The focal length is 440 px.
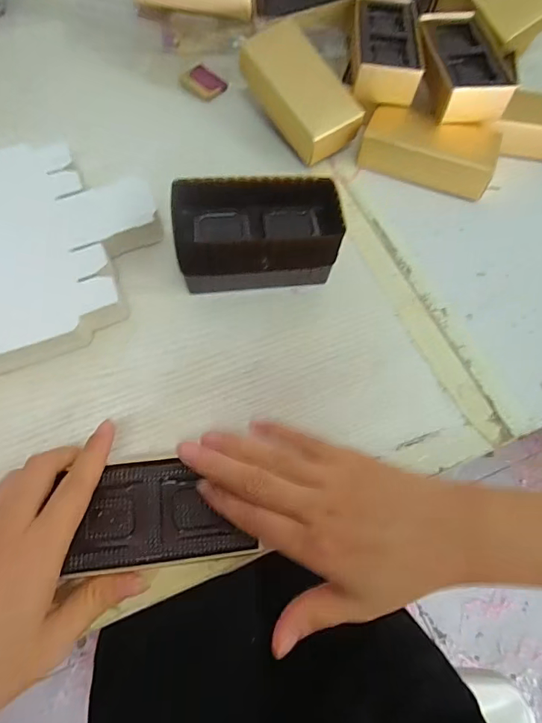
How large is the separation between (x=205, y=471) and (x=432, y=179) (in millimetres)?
324

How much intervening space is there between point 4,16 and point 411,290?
1.774 ft

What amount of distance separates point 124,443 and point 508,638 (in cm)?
95.8

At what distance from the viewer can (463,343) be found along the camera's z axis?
322mm

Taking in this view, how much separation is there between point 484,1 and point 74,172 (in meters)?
0.42

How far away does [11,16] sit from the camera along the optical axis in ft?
1.60

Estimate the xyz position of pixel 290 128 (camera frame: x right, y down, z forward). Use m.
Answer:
(0.017, -0.205, 0.385)

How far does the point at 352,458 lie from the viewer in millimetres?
237

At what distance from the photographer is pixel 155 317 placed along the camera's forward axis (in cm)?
32.4

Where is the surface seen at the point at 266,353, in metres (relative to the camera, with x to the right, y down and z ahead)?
(-0.004, -0.006, 0.315)

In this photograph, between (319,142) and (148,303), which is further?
(319,142)

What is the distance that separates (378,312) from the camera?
1.089 feet

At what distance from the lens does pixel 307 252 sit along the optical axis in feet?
0.99

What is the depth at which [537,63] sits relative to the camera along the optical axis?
0.52 m

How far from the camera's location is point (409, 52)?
0.39 m

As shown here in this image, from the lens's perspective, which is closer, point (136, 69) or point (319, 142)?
point (319, 142)

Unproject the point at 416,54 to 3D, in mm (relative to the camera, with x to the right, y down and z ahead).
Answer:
(127, -268, 383)

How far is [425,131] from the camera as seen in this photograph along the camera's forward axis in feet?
1.27

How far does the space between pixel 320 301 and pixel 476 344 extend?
12.0 cm

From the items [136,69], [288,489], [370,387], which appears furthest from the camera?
[136,69]

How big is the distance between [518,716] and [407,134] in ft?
1.99

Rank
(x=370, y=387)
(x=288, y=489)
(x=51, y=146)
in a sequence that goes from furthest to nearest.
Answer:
1. (x=51, y=146)
2. (x=370, y=387)
3. (x=288, y=489)

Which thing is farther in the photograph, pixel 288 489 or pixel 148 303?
pixel 148 303
